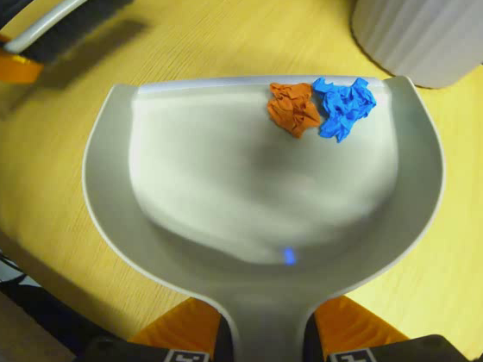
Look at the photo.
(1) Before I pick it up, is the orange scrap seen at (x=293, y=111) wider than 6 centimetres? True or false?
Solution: False.
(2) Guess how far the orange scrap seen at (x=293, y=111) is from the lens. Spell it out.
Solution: Eighteen centimetres.
